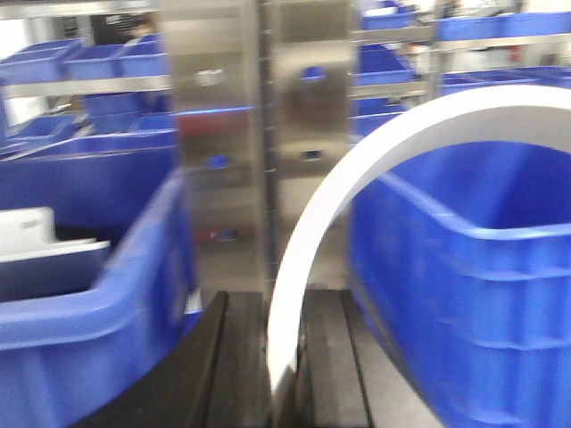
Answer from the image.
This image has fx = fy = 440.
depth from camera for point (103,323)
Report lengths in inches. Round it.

Point (103,323) has a depth from the camera of 7 in.

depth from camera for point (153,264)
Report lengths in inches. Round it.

Point (153,264) has a depth from the camera of 10 in.

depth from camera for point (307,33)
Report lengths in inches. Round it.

Point (307,33) has a depth from the camera of 10 in.

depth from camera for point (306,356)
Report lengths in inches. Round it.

Point (306,356) has a depth from the camera of 3 in.

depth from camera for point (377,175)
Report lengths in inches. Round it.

Point (377,175) has a depth from the camera of 5 in.

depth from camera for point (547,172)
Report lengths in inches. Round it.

Point (547,172) has a depth from the camera of 24 in.

